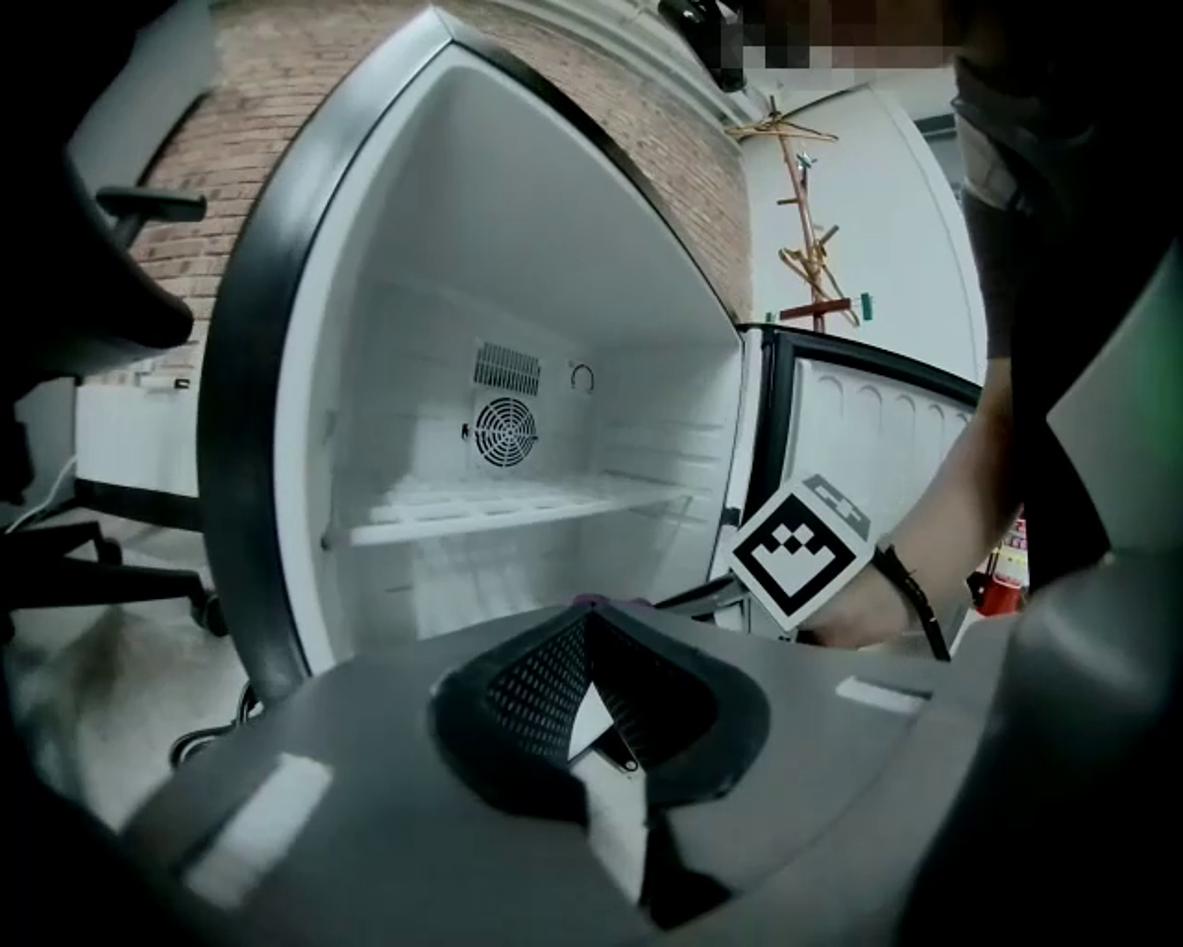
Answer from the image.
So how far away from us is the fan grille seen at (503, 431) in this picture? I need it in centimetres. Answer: Roughly 31.3 cm
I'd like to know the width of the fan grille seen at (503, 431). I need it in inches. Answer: Roughly 3.2 in
